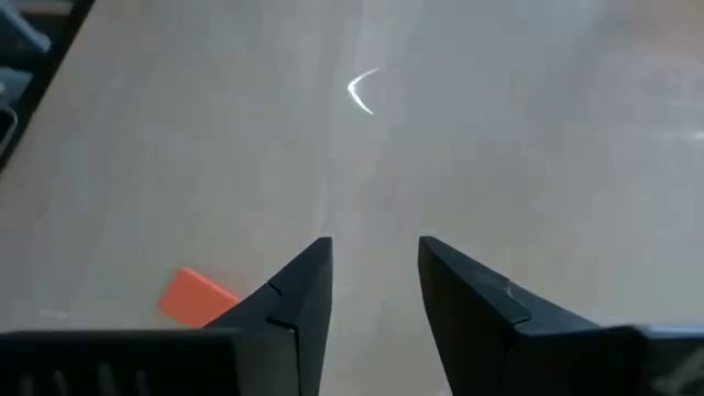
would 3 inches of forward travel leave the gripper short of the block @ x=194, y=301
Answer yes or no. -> Yes
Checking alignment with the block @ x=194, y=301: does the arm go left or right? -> left
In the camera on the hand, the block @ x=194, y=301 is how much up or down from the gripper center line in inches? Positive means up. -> -3.7
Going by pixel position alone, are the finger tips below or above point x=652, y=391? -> Above
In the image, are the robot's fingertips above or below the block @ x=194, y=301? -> Above
